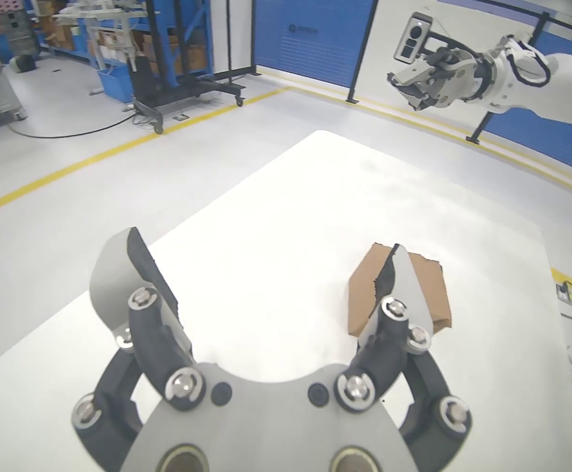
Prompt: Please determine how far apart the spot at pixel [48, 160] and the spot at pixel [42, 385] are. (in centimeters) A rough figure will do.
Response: 202

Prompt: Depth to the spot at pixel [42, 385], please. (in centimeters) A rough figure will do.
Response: 17

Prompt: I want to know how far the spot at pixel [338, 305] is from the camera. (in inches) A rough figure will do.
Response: 12

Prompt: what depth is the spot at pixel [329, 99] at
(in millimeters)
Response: 2879

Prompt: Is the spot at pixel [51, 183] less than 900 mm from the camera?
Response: nope

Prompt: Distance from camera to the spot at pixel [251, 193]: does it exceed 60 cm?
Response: nope

